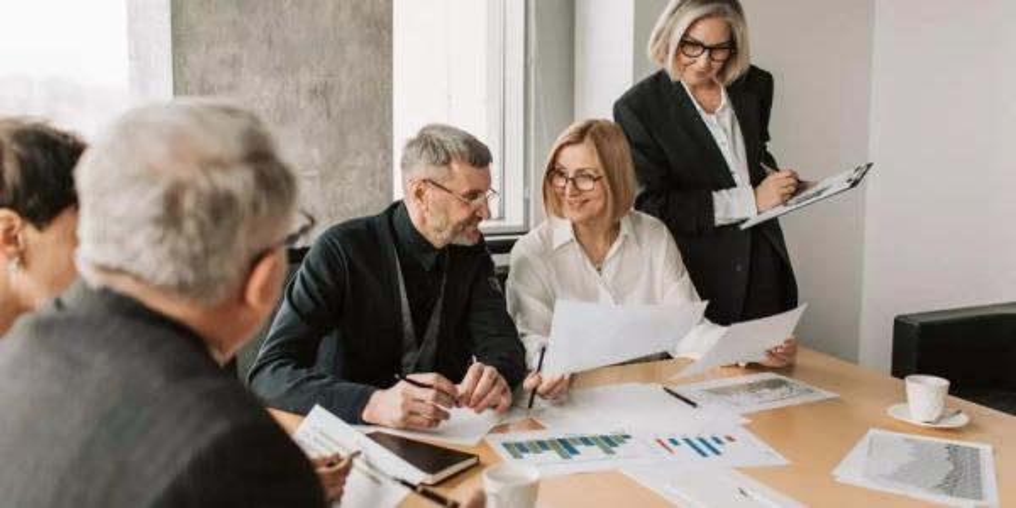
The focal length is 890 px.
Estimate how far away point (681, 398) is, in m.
1.764
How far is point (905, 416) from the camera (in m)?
1.667
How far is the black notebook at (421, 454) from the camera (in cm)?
138.2
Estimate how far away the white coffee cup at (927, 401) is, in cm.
164.8
